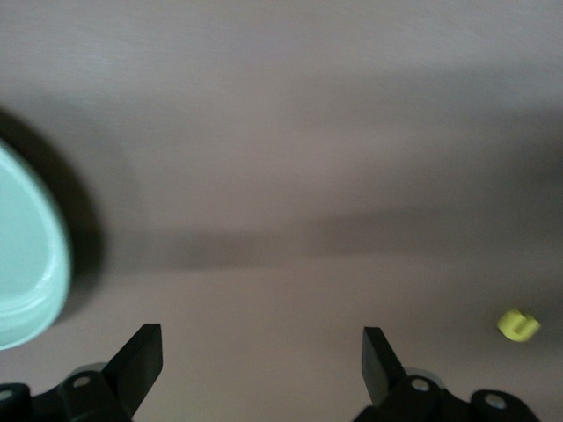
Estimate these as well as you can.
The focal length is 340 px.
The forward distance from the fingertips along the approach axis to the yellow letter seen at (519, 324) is 11cm.
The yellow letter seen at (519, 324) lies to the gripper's right.
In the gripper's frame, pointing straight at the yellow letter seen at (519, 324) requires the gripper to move down.
